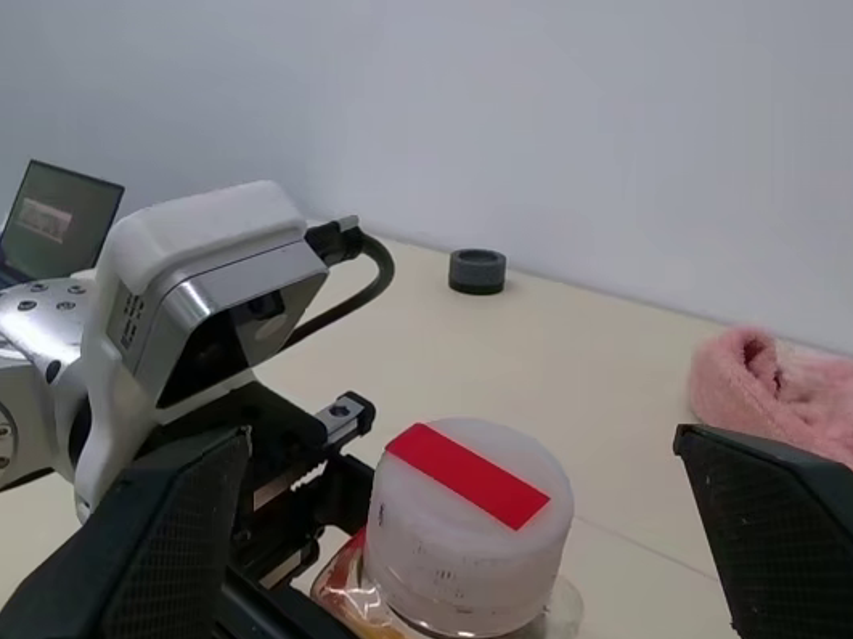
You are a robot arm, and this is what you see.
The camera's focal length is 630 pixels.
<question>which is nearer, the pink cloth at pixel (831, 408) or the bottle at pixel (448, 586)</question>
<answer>The bottle.</answer>
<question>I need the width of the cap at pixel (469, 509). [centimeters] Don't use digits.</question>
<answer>Four centimetres.</answer>
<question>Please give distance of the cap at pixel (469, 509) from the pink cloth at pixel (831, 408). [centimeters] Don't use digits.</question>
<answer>Forty centimetres.</answer>
